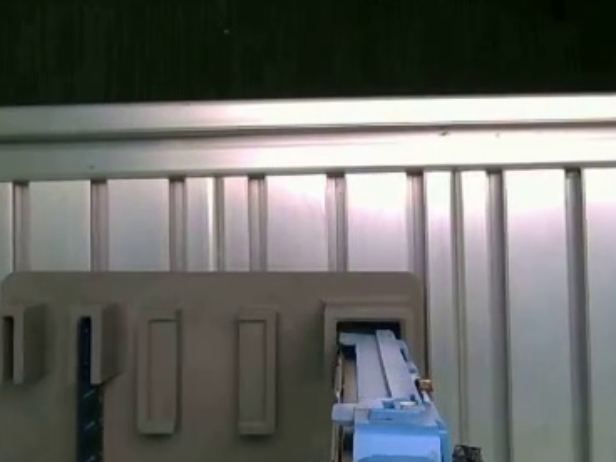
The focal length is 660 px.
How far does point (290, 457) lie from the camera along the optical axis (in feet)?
1.05

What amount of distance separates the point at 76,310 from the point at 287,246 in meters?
0.10

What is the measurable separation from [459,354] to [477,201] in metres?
0.08

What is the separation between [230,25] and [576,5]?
606 mm

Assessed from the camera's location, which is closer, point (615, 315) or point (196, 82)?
point (615, 315)

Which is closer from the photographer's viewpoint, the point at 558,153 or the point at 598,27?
the point at 558,153

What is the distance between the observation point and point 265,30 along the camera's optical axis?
3.767 feet

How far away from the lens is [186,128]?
33.1cm

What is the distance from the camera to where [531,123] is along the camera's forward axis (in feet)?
1.06

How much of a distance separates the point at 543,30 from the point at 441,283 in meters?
0.94

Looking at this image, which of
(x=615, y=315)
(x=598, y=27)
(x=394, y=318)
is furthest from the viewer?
(x=598, y=27)

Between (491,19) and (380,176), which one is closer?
(380,176)

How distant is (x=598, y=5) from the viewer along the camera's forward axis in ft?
3.66

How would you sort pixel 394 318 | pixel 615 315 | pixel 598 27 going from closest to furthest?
pixel 394 318 → pixel 615 315 → pixel 598 27

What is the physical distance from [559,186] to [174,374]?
0.686ft

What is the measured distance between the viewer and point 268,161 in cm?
33.1

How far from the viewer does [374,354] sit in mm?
228

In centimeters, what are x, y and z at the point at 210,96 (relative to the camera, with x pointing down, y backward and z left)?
(-23.5, -115.9, 17.0)

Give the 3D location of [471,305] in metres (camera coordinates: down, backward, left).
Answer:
(0.037, -0.327, -0.081)

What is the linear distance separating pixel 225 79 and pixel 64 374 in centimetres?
89.0

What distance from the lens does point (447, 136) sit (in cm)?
32.7

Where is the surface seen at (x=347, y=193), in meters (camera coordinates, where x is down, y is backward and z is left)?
(-0.019, -0.330, -0.020)

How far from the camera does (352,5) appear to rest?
113.9 centimetres
